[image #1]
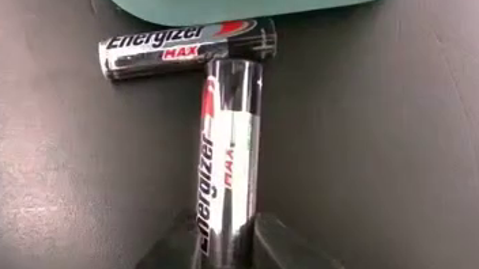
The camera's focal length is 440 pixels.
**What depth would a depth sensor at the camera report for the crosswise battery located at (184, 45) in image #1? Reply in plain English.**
It's about 10.2 cm away.

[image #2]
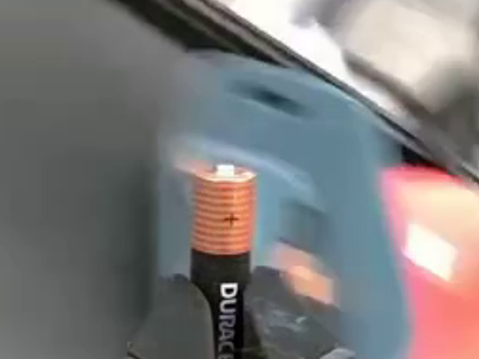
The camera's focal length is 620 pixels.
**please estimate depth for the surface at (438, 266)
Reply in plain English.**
36.3 cm, roughly.

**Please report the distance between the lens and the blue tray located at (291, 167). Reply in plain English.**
Maybe 37.1 cm.

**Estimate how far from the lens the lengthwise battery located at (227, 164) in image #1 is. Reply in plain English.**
The lengthwise battery located at (227, 164) in image #1 sits about 9.8 cm away.

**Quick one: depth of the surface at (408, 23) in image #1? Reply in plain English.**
Maybe 11.4 cm.

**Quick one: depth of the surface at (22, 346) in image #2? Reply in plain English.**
Roughly 25.3 cm from the viewpoint.

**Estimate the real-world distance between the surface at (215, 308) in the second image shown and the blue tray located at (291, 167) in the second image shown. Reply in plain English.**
Roughly 28.0 cm.

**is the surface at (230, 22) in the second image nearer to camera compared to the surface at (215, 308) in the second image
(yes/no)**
no

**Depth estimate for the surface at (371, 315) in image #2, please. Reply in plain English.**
About 30.0 cm from the camera.

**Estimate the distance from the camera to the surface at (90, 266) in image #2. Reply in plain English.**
Estimated at 29.0 cm.

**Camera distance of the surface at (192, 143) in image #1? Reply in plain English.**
That's 10.8 cm.

